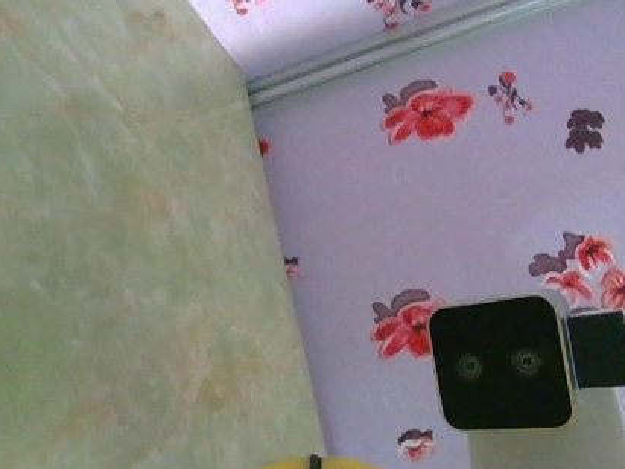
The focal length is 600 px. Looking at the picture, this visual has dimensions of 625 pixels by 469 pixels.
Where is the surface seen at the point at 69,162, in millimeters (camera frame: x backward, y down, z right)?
(-336, -40, -136)

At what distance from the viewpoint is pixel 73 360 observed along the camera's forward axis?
0.29 m

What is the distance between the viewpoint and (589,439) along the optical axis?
7.07 inches

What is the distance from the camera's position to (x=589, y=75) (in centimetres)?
74.1

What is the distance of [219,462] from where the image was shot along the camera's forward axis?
15.83 inches

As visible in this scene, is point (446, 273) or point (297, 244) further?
point (297, 244)

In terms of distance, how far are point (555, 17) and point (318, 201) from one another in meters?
0.38

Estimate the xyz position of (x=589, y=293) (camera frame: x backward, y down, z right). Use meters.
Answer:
(-0.688, 0.068, 0.321)

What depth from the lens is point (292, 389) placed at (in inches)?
24.14

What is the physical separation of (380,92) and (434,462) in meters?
0.47

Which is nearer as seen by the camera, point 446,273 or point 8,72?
point 8,72

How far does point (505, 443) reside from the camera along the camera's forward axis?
0.19 metres

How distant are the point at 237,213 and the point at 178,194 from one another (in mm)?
134

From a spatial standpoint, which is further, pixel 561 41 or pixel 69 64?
pixel 561 41

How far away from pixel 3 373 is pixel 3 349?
0.41 inches

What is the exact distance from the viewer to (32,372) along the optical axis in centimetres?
25.6

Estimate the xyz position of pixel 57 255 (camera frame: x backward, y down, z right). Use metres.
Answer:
(-0.299, 0.010, -0.129)

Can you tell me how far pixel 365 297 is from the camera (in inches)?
29.49

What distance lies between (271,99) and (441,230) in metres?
0.29

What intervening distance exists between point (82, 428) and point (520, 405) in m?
0.20

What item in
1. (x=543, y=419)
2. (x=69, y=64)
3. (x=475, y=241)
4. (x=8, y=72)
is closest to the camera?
(x=543, y=419)

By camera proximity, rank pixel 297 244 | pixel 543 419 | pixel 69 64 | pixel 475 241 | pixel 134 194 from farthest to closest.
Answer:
pixel 297 244 > pixel 475 241 > pixel 134 194 > pixel 69 64 > pixel 543 419

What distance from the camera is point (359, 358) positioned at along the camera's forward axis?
733 millimetres
